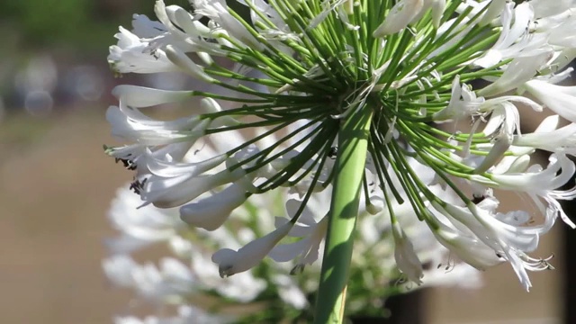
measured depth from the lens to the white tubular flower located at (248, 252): 0.636 m
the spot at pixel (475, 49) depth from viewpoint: 0.632 m
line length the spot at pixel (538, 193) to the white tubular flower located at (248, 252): 0.119 m
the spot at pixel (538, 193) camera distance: 0.632 m
